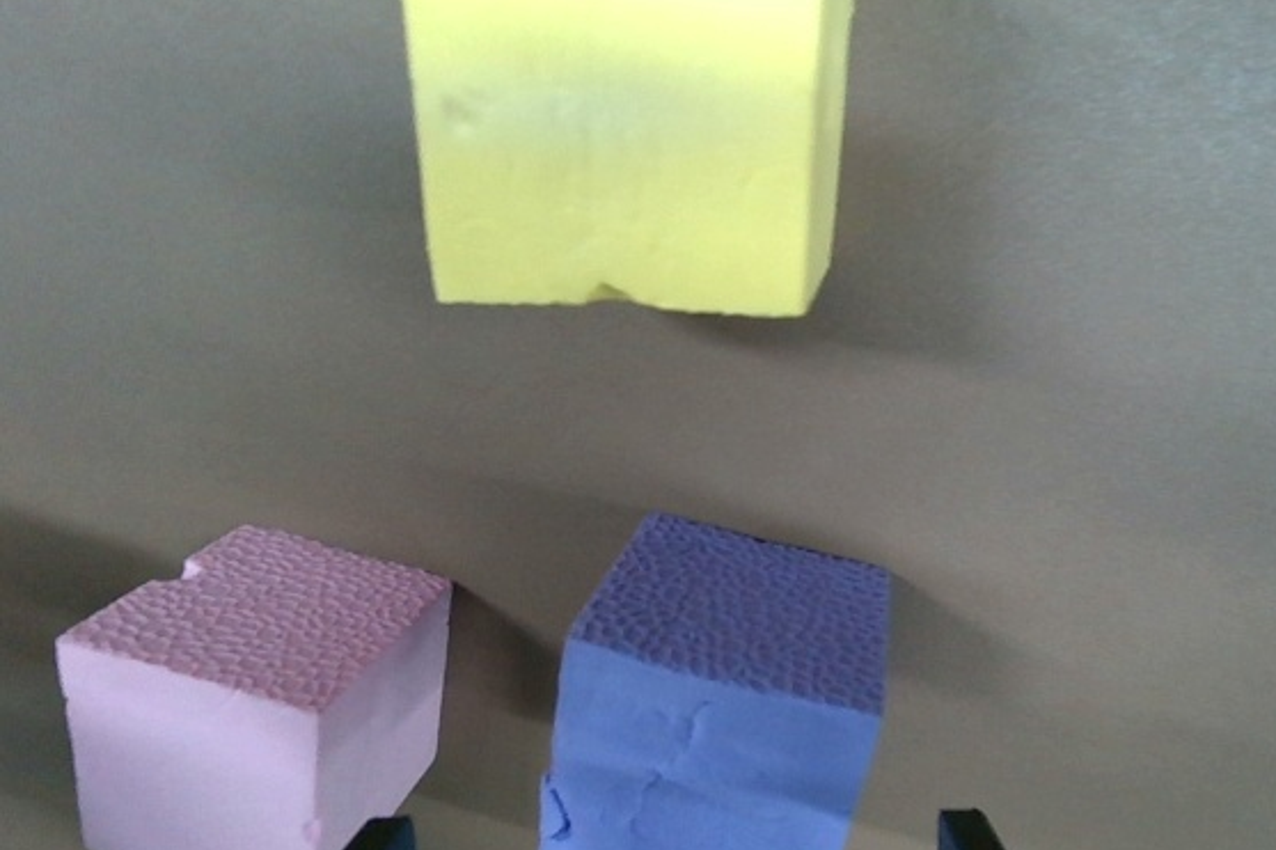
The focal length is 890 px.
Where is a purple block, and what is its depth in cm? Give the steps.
Pixel: (725, 651)
Edges: (561, 686), (866, 762)
Size in the image = √((866 - 561)² + (762 - 686)²) = 314 px
Real size ≈ 5.7 cm
Distance from the camera = focal length · real size / size in the image = 890 · 5.7 / 314 = 16.2 cm
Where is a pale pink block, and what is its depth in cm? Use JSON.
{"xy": [257, 697], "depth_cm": 17.9}
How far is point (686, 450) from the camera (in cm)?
20.5
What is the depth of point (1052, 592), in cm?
20.2
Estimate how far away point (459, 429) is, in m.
0.21
